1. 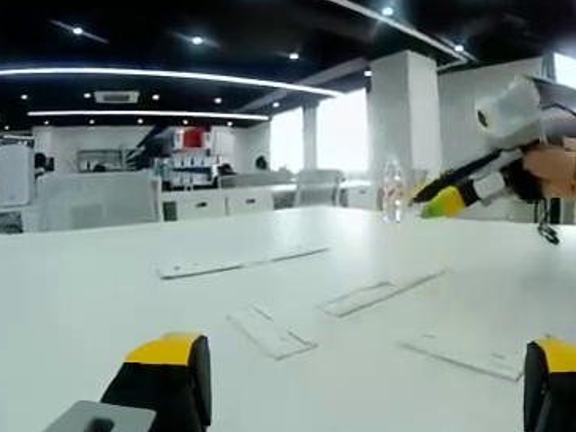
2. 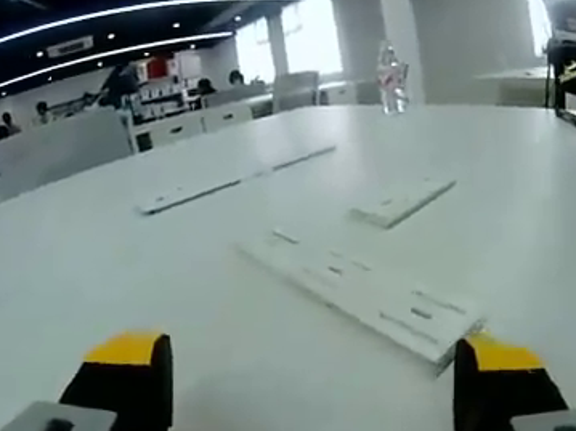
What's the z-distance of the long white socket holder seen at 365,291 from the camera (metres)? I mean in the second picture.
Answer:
~0.18 m
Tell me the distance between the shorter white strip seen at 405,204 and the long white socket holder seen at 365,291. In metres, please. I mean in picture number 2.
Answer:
~0.11 m
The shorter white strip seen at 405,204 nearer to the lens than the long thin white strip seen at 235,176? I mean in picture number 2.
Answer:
yep
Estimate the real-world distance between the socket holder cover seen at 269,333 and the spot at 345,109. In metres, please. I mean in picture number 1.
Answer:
~5.78 m
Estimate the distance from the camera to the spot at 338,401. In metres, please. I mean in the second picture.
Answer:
~0.11 m
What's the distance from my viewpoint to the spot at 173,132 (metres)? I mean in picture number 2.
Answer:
~2.21 m
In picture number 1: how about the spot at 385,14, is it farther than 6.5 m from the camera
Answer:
nope
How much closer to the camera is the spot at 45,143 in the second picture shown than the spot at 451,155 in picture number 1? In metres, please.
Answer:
4.00 m
